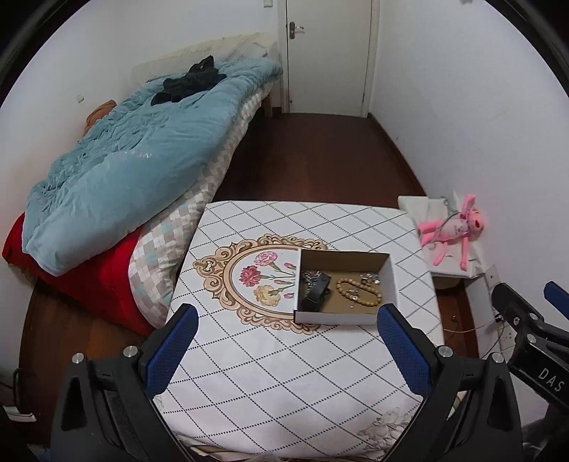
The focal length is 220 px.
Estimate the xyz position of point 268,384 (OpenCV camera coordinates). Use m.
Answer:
(-0.029, 0.243, 0.314)

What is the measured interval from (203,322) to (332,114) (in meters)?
2.356

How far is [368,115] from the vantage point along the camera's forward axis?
1.989 m

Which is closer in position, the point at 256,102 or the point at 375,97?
the point at 256,102

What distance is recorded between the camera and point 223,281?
43.6cm

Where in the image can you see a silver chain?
(310, 275)

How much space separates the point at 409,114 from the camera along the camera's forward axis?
1180 mm

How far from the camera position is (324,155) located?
1.509m

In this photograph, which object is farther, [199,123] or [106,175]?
[199,123]

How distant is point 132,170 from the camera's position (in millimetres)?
424

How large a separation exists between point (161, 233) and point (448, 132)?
1326 millimetres

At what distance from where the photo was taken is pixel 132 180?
0.419 meters

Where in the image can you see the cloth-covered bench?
(284, 372)

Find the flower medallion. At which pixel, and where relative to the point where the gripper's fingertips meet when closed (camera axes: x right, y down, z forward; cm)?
(256, 281), offset (-5.9, 4.6, 30.5)

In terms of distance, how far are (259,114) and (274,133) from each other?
21.35 inches

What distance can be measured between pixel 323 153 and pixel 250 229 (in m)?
1.249

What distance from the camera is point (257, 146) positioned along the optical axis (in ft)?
5.246

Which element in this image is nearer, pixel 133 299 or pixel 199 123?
pixel 133 299

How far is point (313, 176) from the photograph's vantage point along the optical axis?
4.444 feet

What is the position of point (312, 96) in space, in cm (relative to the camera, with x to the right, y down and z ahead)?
(27.0, -150.0, 189.8)
